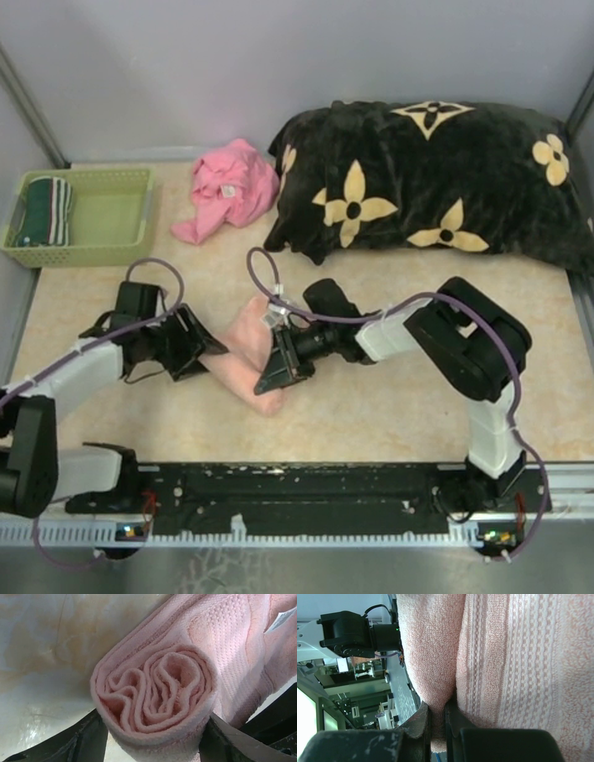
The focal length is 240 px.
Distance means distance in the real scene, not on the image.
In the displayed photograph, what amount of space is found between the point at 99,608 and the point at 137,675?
0.123ft

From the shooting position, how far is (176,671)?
126 millimetres

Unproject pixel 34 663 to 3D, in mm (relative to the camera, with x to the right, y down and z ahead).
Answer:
(-53, -7, 114)

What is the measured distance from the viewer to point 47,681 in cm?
12.4

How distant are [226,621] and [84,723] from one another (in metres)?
0.113

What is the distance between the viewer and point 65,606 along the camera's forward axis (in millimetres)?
108

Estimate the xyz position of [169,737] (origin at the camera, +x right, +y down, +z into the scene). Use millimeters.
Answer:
(9, 27, 107)

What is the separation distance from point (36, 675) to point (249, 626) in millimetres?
148

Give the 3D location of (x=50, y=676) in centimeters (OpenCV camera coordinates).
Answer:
(-4.9, -0.1, 12.3)

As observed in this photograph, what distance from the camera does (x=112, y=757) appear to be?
19.8 centimetres

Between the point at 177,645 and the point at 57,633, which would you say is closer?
the point at 57,633

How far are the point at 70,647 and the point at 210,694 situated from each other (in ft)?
0.235

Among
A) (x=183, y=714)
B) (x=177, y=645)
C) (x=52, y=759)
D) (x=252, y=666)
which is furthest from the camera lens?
(x=252, y=666)

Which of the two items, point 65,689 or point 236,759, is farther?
point 65,689

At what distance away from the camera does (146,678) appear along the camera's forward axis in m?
0.123

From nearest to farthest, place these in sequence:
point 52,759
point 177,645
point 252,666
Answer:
1. point 52,759
2. point 177,645
3. point 252,666

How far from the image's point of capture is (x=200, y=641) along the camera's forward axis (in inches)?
6.19

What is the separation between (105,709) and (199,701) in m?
0.045

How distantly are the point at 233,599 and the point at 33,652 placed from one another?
0.123 meters

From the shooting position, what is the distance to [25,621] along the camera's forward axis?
101 mm

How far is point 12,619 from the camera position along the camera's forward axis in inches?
3.86

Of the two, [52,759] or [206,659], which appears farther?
[206,659]

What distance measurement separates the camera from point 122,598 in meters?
0.123
